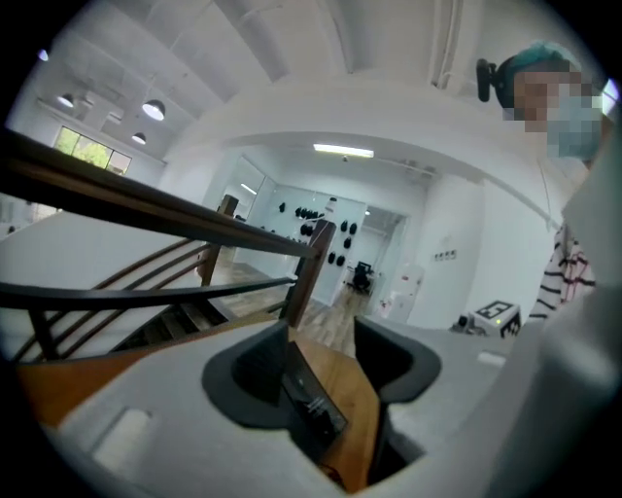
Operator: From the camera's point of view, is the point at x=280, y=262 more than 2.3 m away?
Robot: Yes.
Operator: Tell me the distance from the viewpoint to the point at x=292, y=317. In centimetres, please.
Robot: 125.2 cm.
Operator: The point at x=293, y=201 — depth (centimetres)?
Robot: 375.6 cm.
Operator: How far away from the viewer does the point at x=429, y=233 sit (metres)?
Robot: 2.236 m.
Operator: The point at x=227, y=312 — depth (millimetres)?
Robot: 1442 mm.
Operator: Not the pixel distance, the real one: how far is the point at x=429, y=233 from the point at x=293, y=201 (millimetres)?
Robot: 3164 mm.
